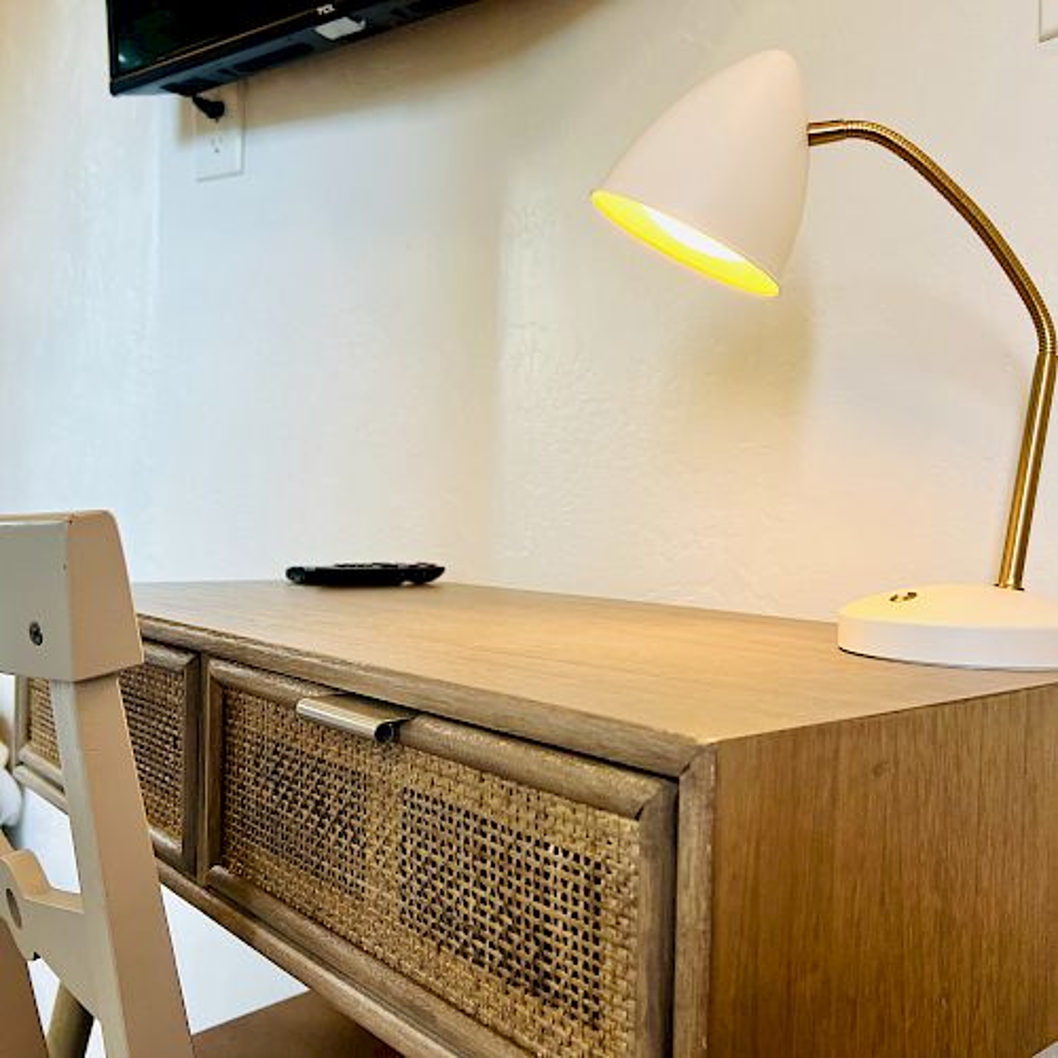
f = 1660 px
The actual distance between the black remote control at pixel (365, 574) and the metal drawer handle at pixel (356, 716) is close to 0.50 m.
The width of the lamp shade at pixel (720, 176) is 0.15 m.
A gripper closing on the electrical outlet cover at pixel (221, 136) needs an opening of about 0.06 m.
Taking its longest dimension, the electrical outlet cover at pixel (221, 136) measures about 0.11 m.
